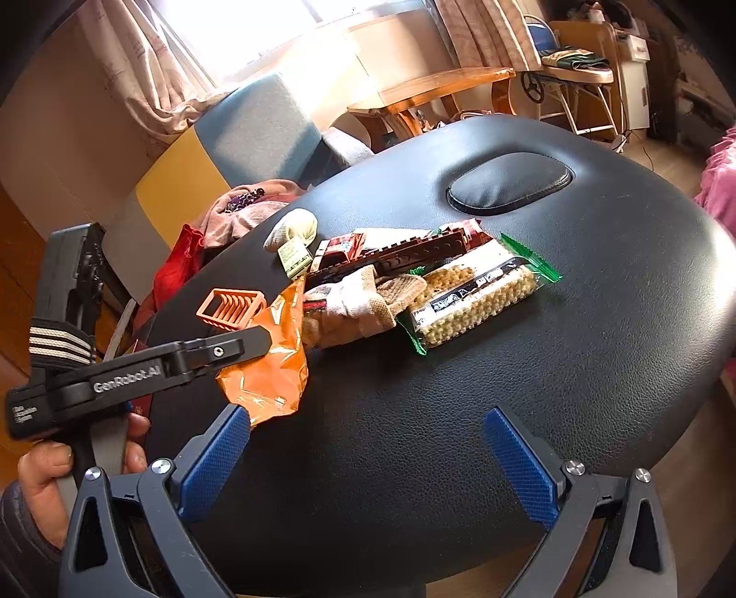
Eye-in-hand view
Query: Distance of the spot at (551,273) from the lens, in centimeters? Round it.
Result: 16
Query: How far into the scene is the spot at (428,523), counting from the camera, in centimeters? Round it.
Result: 12
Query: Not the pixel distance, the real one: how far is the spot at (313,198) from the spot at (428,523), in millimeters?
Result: 480
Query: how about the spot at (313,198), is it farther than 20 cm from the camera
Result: yep
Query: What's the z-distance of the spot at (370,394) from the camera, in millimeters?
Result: 189
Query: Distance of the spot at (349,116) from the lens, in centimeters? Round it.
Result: 106
